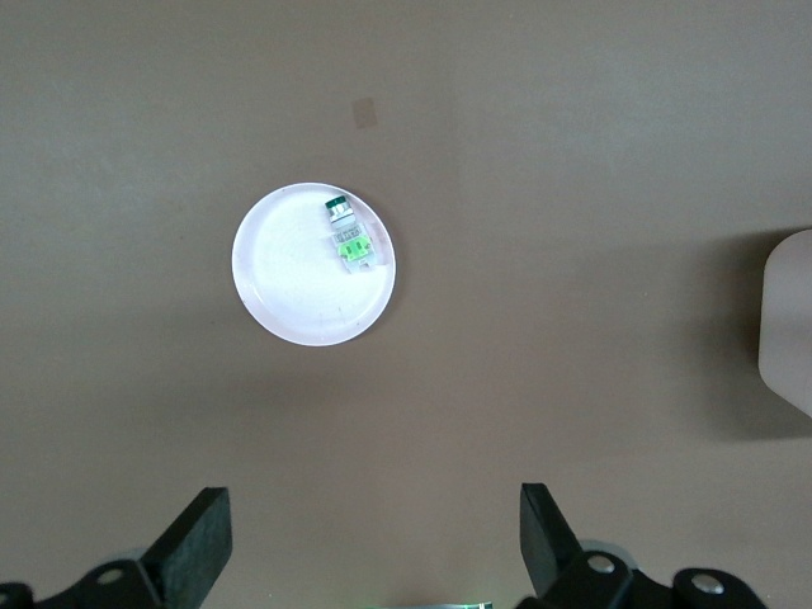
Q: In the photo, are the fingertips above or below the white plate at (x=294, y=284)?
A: below
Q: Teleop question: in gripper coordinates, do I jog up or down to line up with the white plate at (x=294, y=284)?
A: up
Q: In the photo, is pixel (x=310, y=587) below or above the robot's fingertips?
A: below
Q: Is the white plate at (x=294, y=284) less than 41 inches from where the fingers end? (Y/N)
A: Y
